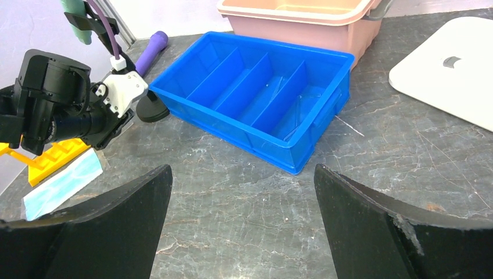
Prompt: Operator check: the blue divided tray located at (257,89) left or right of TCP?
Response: Right

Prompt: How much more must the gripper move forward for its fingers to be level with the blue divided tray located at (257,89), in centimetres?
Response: 32.4 centimetres

